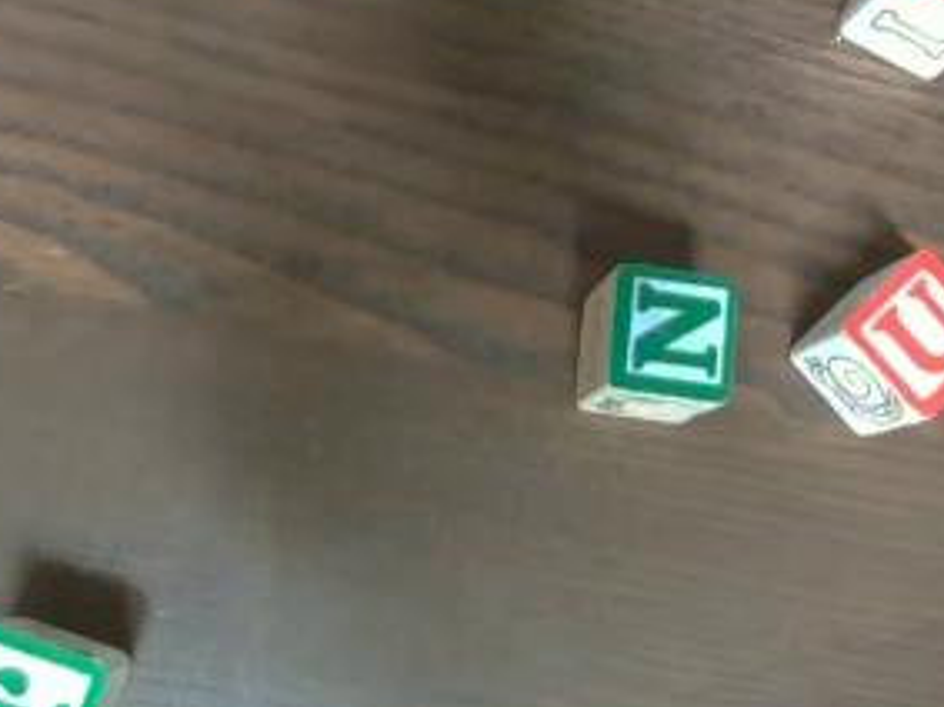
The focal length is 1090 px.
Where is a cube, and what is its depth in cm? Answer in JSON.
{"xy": [665, 315], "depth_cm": 24.4}
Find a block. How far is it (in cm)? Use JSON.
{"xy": [35, 685], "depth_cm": 22.3}
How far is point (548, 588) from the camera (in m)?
0.267
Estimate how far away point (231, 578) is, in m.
0.259
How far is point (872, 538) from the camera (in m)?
0.278
